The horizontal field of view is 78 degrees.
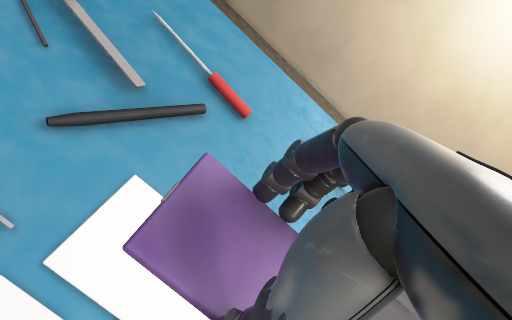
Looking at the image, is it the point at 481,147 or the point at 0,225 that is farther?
the point at 481,147

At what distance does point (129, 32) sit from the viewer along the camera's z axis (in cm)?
49.1

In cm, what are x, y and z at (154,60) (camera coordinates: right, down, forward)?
(-15.8, -15.5, 49.3)

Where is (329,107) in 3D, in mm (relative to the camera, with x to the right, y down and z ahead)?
(519, -371, 2238)

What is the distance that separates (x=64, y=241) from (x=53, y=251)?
12mm

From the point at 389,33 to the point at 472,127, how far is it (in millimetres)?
800

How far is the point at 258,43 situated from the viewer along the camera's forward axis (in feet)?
6.91

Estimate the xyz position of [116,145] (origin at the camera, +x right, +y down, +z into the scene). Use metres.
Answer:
(-0.171, -0.018, 0.389)

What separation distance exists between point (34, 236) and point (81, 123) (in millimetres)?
133

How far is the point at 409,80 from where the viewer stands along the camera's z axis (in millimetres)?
1967

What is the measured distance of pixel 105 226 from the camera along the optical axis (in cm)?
33.3

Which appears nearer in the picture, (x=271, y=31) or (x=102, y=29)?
(x=102, y=29)

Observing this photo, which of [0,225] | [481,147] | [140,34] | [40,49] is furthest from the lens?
[481,147]

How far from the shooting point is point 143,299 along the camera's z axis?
32.1 cm

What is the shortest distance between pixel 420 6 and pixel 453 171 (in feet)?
6.66

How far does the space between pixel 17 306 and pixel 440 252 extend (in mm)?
328

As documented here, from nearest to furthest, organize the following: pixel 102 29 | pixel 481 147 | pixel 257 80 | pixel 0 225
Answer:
1. pixel 0 225
2. pixel 102 29
3. pixel 257 80
4. pixel 481 147

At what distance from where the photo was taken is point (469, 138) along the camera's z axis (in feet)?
6.68

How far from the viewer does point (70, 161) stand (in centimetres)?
34.9

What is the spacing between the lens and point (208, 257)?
0.17 meters

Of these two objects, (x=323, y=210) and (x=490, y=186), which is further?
(x=323, y=210)

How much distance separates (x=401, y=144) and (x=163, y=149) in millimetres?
370

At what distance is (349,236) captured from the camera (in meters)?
0.08
